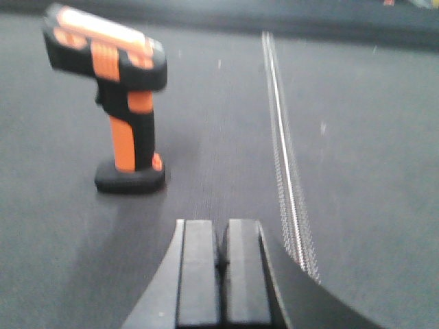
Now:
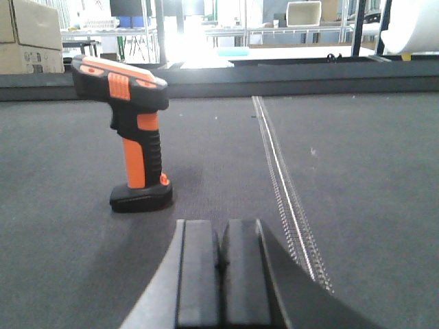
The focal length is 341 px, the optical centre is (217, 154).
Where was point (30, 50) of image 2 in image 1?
out of view
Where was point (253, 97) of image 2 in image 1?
[263, 36]
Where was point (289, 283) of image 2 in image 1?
on the gripper
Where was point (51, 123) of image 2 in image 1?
[32, 49]
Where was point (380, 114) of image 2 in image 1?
[401, 79]
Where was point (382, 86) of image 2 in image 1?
[408, 40]
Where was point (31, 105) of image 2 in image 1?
[11, 18]
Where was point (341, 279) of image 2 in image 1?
hidden
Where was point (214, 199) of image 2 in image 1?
[210, 186]
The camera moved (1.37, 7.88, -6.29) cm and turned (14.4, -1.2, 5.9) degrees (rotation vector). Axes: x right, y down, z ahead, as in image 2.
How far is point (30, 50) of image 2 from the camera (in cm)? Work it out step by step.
Match in image 1: out of view, so can't triangulate
Depth by eye ≈ 105.0 cm
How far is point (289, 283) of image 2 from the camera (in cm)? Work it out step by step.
Match in image 1: it moves with the camera, so can't triangulate
Depth by eye ≈ 8.3 cm
